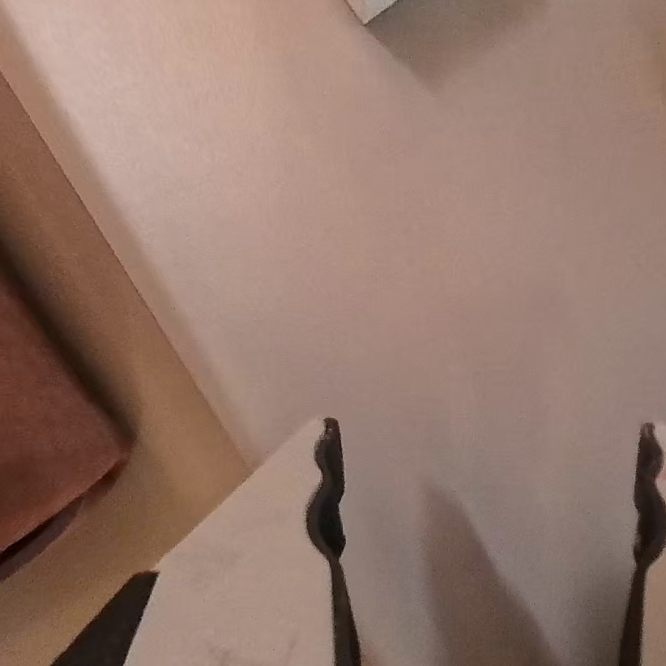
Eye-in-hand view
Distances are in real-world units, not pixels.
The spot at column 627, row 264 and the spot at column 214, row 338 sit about 14.3 cm from each other.
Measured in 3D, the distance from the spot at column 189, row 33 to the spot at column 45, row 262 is 9.1 cm.
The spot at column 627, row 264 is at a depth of 22.6 cm.
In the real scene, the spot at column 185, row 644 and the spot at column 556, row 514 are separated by 17.6 cm, point to point.
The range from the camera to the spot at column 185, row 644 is 7.9 cm.
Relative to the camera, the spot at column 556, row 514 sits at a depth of 22.1 cm.
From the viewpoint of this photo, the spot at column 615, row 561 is 21.9 cm away.
